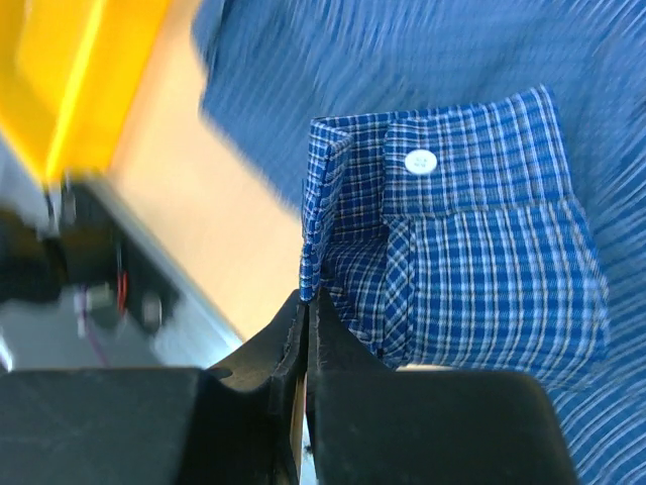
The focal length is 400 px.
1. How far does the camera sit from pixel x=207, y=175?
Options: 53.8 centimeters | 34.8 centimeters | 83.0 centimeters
34.8 centimeters
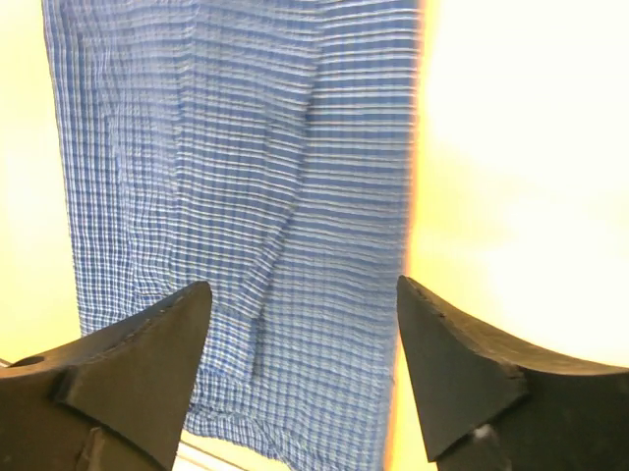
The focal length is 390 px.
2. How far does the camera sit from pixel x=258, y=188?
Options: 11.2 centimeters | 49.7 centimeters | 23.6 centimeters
23.6 centimeters
